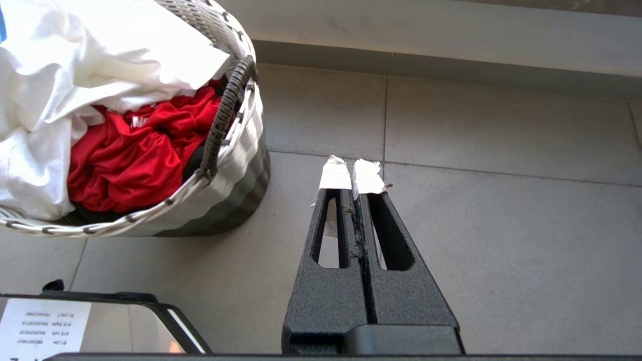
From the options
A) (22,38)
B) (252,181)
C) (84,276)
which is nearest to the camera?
(22,38)

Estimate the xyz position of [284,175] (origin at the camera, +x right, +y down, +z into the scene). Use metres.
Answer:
(-0.084, -0.009, 0.722)

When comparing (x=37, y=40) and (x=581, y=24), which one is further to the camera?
(x=581, y=24)

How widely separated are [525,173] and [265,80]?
634mm

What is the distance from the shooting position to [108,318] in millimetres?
388

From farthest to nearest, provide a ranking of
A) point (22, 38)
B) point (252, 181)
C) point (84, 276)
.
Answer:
1. point (84, 276)
2. point (252, 181)
3. point (22, 38)

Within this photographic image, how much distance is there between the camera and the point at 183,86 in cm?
37.3

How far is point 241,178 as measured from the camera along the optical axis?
0.47 m

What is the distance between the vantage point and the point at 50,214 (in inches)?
14.30

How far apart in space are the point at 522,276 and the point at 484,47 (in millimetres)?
480

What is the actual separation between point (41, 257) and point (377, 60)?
2.696 feet

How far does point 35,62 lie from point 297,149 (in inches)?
19.07

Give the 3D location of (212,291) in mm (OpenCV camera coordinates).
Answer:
(-216, 221, 644)

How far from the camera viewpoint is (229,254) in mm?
666

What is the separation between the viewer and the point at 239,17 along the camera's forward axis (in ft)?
2.26

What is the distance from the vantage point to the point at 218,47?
442 millimetres

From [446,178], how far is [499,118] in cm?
20.7

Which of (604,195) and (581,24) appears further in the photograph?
(604,195)

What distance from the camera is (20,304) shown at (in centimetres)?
39.1

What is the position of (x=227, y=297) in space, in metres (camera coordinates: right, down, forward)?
(-0.185, 0.231, 0.641)

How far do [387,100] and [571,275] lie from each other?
53.0 cm

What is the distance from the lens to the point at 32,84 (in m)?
0.31
